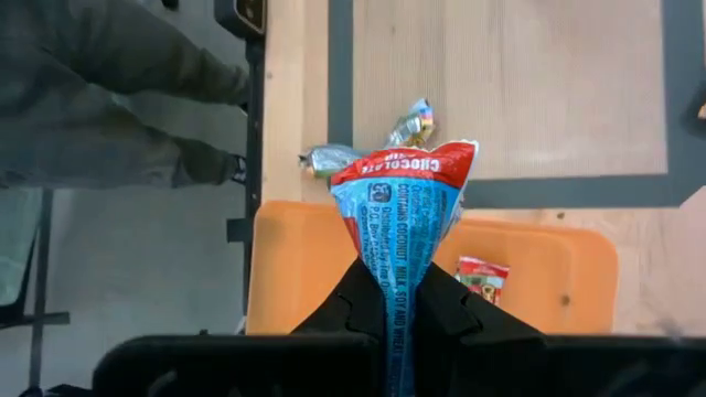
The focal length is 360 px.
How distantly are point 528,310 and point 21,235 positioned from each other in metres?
1.810

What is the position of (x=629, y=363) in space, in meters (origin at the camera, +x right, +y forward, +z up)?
(0.027, 0.035, -0.016)

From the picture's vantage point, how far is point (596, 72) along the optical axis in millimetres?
278

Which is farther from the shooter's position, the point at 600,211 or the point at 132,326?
the point at 132,326

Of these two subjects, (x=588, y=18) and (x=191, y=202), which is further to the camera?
(x=191, y=202)

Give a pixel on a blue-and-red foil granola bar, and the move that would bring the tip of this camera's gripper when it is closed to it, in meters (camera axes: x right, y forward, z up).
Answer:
(399,215), offset (0.000, -0.029, 0.015)

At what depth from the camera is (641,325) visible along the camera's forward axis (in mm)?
261

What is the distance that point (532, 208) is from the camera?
28.8 centimetres

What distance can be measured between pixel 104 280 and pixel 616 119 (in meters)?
1.659

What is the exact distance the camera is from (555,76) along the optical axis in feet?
0.942

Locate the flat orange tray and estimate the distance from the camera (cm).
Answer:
(289, 265), 34.8 cm

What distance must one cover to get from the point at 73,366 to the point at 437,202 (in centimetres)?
187.1

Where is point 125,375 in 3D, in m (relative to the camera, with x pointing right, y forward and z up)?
(-0.023, 0.035, -0.017)

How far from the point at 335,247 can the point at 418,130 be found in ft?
0.434

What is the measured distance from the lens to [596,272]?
272 mm

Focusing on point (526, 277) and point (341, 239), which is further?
point (341, 239)

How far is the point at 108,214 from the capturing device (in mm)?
1385

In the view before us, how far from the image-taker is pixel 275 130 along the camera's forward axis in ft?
1.205

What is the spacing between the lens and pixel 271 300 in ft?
1.010
